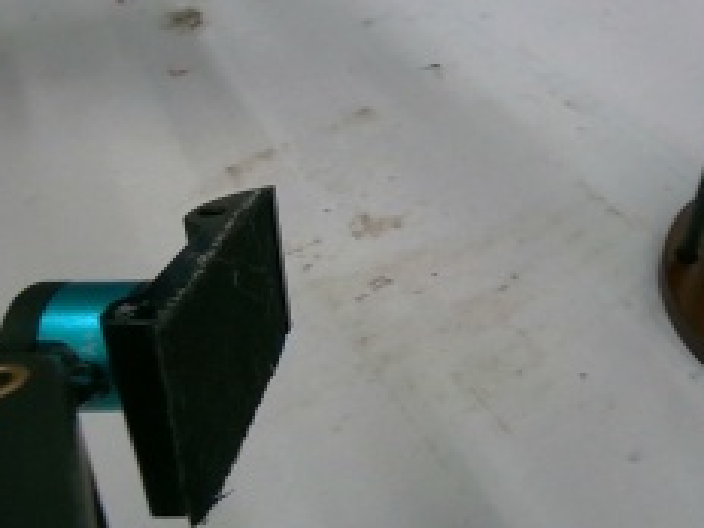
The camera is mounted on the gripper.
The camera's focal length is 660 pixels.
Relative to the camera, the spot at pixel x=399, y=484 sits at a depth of 7.9 in.
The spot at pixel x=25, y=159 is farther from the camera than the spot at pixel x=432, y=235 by 2.8 in.
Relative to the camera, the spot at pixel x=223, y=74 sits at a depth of 14.2 in.
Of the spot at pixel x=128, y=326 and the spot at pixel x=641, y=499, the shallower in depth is the spot at pixel x=128, y=326.
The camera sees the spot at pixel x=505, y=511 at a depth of 7.4 in.
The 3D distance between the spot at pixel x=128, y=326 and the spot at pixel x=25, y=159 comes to 11.5 in.
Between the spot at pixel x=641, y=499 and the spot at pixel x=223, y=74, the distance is 11.4 in.
